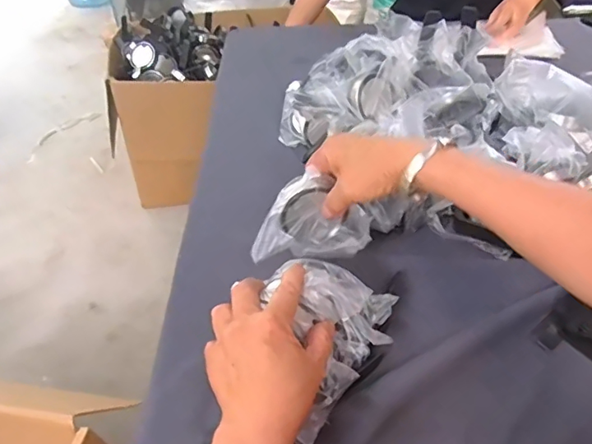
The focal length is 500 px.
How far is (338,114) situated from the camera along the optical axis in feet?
2.17

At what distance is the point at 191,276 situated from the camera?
22.09 inches

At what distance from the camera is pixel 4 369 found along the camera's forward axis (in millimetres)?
1033

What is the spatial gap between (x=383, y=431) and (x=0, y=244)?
50.43 inches

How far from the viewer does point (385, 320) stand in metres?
0.46

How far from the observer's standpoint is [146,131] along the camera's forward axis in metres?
1.27

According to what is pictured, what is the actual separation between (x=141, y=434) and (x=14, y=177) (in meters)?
1.41

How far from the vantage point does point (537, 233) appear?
34.5 cm

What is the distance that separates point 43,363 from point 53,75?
1483 millimetres

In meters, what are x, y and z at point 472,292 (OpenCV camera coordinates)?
(0.184, 0.073, 0.520)

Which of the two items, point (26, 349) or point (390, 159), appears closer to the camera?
point (390, 159)

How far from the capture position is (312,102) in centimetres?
68.0

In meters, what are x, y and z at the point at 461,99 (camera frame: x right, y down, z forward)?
(0.200, -0.148, 0.604)

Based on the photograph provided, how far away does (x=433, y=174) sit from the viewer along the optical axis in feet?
1.27

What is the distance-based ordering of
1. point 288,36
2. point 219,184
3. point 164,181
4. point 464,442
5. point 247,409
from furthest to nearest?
point 164,181
point 288,36
point 219,184
point 464,442
point 247,409

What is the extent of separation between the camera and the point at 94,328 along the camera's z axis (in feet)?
3.68

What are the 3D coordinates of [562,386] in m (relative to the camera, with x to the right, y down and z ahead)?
(0.232, 0.143, 0.431)

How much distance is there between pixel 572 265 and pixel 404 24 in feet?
2.20

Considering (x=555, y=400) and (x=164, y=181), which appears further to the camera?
(x=164, y=181)

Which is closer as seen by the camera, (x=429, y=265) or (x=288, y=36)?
(x=429, y=265)

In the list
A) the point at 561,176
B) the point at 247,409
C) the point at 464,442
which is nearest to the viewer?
the point at 247,409

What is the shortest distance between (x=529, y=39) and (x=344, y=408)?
2.916ft

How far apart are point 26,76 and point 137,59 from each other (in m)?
1.14
